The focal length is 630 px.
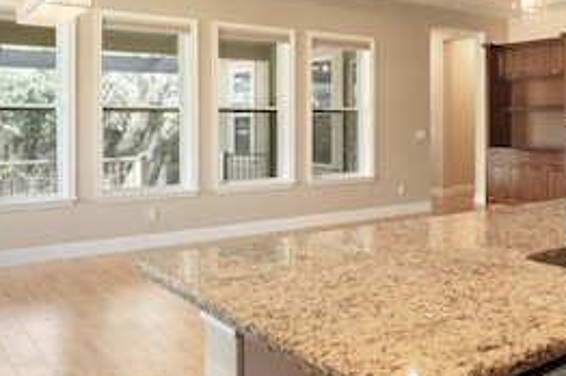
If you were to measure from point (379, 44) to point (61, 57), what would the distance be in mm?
3504

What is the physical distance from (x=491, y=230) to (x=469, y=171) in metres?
8.73

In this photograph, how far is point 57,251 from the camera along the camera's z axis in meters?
6.37

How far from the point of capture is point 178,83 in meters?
6.85

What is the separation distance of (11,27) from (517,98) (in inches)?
222

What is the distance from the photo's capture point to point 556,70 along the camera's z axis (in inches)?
277

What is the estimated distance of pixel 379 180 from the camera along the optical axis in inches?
313

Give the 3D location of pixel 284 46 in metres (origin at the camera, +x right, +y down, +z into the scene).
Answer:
(0.06, -1.64, 7.27)

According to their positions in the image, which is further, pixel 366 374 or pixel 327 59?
pixel 327 59

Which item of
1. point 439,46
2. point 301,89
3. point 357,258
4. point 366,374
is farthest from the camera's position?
point 439,46

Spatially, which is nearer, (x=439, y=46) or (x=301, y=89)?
(x=301, y=89)

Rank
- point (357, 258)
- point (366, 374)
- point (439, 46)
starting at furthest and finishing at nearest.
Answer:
point (439, 46) → point (357, 258) → point (366, 374)

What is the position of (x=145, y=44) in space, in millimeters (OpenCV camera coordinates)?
(-1300, -1466, 6682)

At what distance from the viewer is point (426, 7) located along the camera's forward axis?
794cm

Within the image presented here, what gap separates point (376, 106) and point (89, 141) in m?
3.27

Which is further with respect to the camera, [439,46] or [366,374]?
[439,46]

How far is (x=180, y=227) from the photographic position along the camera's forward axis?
6.92m

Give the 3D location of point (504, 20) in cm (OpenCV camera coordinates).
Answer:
(319, -242, 846)

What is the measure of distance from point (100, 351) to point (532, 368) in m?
3.22

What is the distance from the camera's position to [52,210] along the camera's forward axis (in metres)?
6.35

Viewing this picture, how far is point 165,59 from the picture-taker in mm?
6781

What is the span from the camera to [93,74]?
20.9 feet

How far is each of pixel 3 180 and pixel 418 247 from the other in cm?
511
